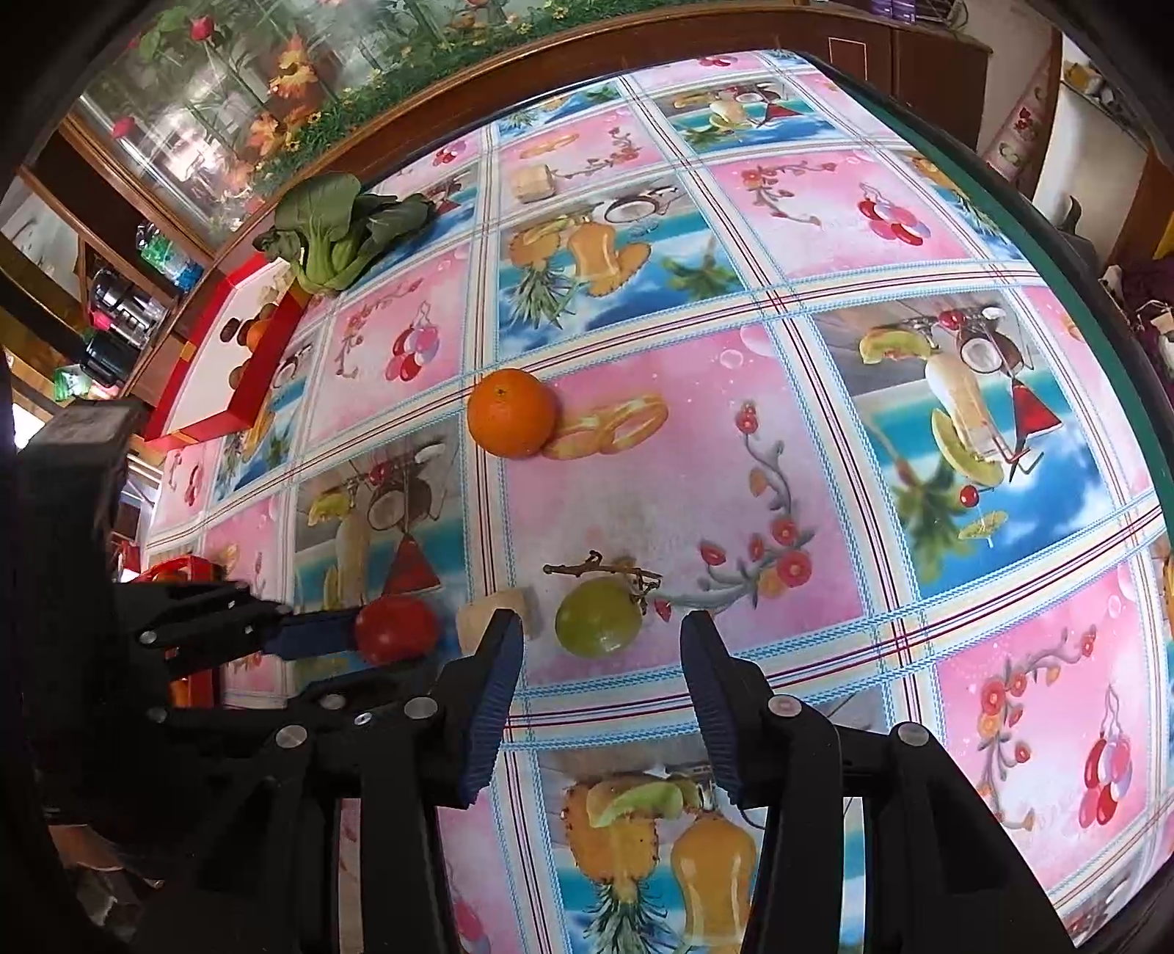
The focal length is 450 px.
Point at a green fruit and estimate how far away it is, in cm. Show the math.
Position in the image: (596, 621)
Edges: (579, 584), (612, 652)
Apparent size = sqrt((612 - 579)**2 + (652 - 584)**2) = 76 px
Real size ~ 2.4 cm
Distance from the camera = focal length * real size / apparent size = 450 * 2.4 / 76 = 14.2 cm
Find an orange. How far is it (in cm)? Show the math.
Position in the image: (511, 409)
Edges: (469, 397), (553, 431)
Apparent size = sqrt((553 - 469)**2 + (431 - 397)**2) = 91 px
Real size ~ 3.6 cm
Distance from the camera = focal length * real size / apparent size = 450 * 3.6 / 91 = 17.8 cm
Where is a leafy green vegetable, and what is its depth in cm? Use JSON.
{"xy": [328, 230], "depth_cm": 25.4}
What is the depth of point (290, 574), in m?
0.215
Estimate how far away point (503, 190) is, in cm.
28.5
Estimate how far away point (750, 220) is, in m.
0.202
